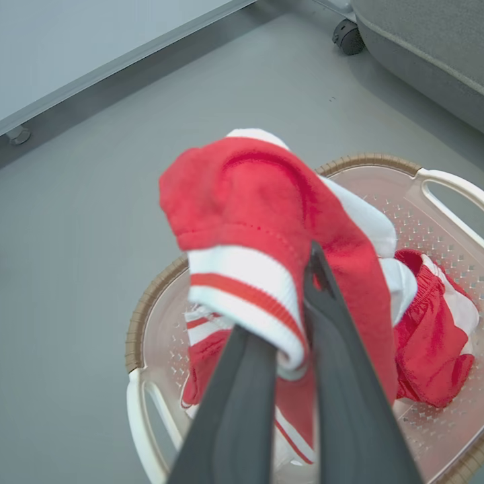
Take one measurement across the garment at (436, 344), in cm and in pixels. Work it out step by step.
True size ≈ 12.7 cm
Opposite edges: (436, 406), (437, 265)
Size in pixels = √((437 − 436)² + (406 − 265)²) = 141 px
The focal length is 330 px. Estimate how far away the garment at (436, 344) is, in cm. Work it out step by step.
Distance = focal length × true size ÷ size in pixels = 330 × 12.7 ÷ 141 = 29.7 cm
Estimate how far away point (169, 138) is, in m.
0.573
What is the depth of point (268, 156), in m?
0.096
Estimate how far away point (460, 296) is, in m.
0.317
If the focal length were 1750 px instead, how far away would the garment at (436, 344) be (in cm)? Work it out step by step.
Distance = focal length × true size ÷ size in pixels = 1750 × 12.7 ÷ 141 = 157.6 cm
